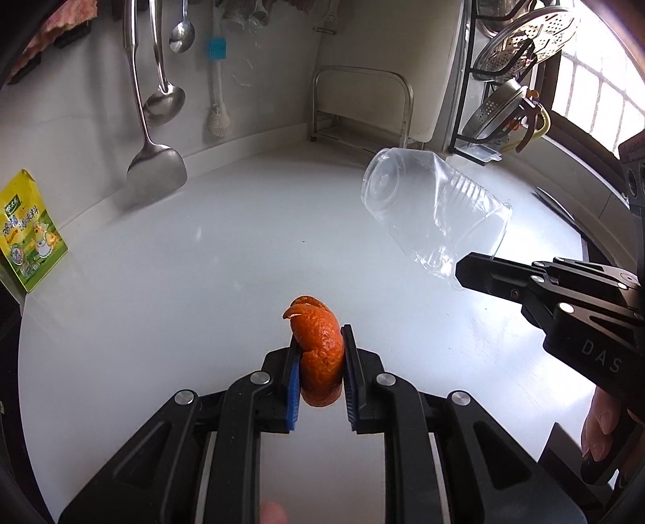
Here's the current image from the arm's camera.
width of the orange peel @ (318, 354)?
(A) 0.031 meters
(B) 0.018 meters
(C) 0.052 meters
B
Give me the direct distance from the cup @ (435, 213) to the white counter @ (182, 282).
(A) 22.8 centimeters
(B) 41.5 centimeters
A
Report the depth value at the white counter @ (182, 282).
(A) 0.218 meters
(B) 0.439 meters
A
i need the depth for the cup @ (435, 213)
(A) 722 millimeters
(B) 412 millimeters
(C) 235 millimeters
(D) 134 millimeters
D
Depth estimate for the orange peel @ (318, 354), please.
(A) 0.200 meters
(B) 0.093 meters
B
